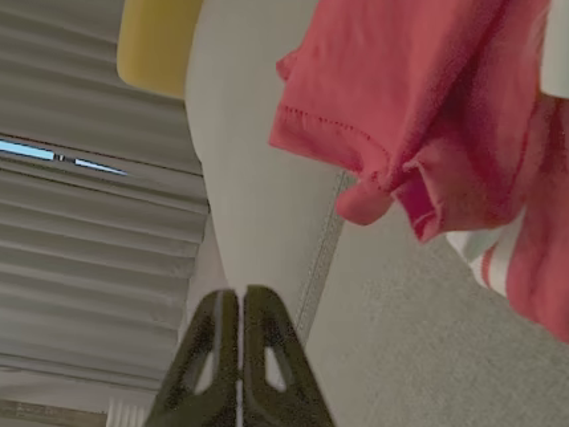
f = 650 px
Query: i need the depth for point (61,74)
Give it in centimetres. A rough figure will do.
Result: Its depth is about 354cm.
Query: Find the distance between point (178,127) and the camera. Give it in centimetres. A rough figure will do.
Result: I'd say 370cm.
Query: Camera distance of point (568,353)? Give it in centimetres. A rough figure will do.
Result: Roughly 19cm from the viewpoint.
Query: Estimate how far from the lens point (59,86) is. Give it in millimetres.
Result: Looks like 3552mm.
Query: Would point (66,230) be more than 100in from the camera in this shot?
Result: Yep
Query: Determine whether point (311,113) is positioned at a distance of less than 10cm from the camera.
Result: Nope
